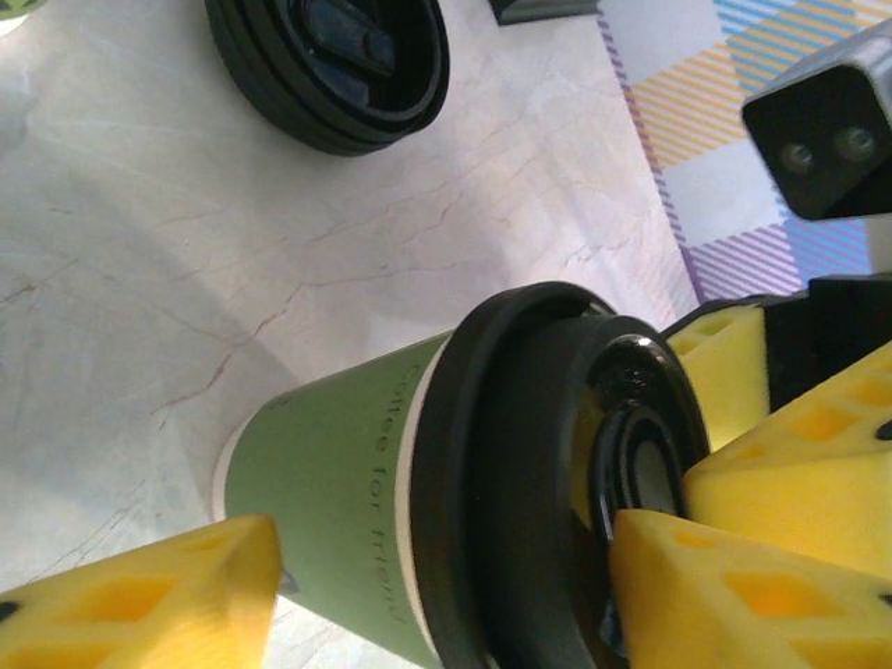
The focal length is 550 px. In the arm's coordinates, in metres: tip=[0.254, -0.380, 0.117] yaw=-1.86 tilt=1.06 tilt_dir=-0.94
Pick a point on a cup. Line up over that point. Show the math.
Cup: at (349, 502)
Where the gripper would land: (442, 543)
Gap right in the image ≈ -0.002 m
Gap up in the image ≈ 0.007 m
Image right, in the arm's axes = (cos(yaw), sin(yaw)) = (cos(-1.86), sin(-1.86)) = (-0.285, -0.958)
Image up, in the arm's axes = (-sin(yaw), cos(yaw)) = (0.958, -0.285)
Move = gap right · image right + gap up · image up = -0.002 · (-0.285, -0.958) + 0.007 · (0.958, -0.285) = (0.007, 0.000) m
Goal = tip + move = (0.254, -0.380) + (0.007, 0.000) = (0.261, -0.380) m
Distance to move = √(0.007² + 0.000²) = 0.007 m
Lined up to begin with (within 0.02 m)? 0.007 < 0.02, so yes
